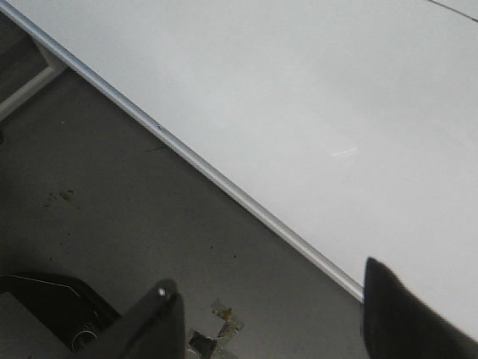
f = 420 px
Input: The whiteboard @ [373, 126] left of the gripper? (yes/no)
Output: no
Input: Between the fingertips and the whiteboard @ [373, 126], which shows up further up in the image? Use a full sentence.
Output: The whiteboard @ [373, 126] is further up in the image.
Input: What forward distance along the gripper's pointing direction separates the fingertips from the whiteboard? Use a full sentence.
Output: The forward distance from the fingertips along the approach axis to the whiteboard is 0.256 metres.
